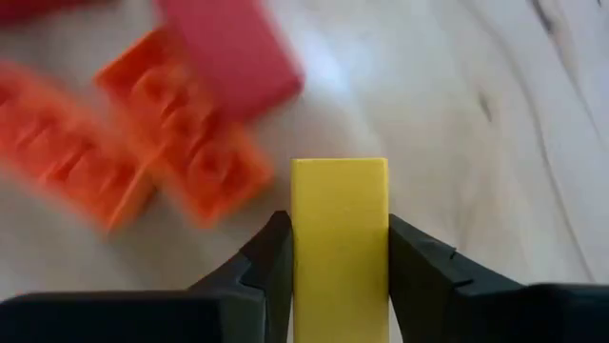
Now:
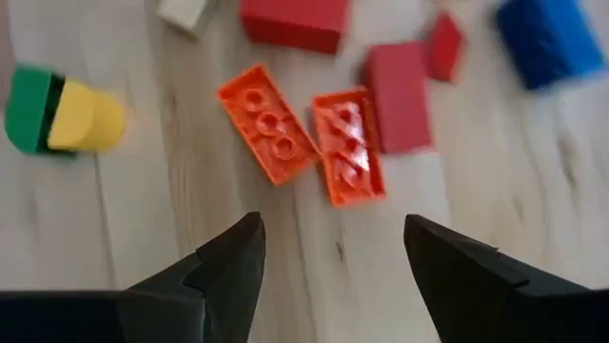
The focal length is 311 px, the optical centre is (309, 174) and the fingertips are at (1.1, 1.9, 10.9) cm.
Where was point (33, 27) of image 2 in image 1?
out of view
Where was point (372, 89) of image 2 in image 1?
[178, 33]
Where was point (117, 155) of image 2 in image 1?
out of view
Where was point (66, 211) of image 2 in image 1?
out of view
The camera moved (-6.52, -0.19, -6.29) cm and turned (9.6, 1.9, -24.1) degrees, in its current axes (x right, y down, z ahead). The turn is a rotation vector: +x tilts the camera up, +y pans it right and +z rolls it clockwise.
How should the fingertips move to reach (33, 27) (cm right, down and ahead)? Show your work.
Same point in image 1: out of view, so can't triangulate
Depth by eye ≈ 20.0 cm
Right of the camera ≈ -18.0 cm
Down from the camera ≈ -9.6 cm
Offset = (right, down, depth) - fingertips = (-18.0, -9.6, 20.0) - (1.1, 1.9, 10.9) = (-19.1, -11.5, 9.1) cm
Between the fingers? no
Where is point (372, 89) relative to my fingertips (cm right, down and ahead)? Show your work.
Same point in image 1: (178, 33)
Lens distortion: small
Without the rotation = (178, 33) rotated by (-9.6, -1.9, 24.1) degrees = (231, 50)
Disparity in x = 231 - 372 = -141 px
Pixels from centre = 231 - 309 = -78 px
Depth = (focal length · move right - pixels from centre · move ahead) / disparity = (311 · (-6.52) - (-78) · (-6.29)) / (-141) = (-2027.72 - 490.62) / (-141) = -2518.34 / (-141) = 17.9 cm
Right of the camera = (x - centre x) · depth / focal length = (372 - 309) · 17.9 / 311 = 3.6 cm
Down from the camera = (y - centre y) · depth / focal length = (89 - 174) · 17.9 / 311 = -4.9 cm
Offset = (right, down, depth) - fingertips = (3.6, -4.9, 17.9) - (1.1, 1.9, 10.9) = (2.5, -6.8, 7.0) cm
Between the fingers? no
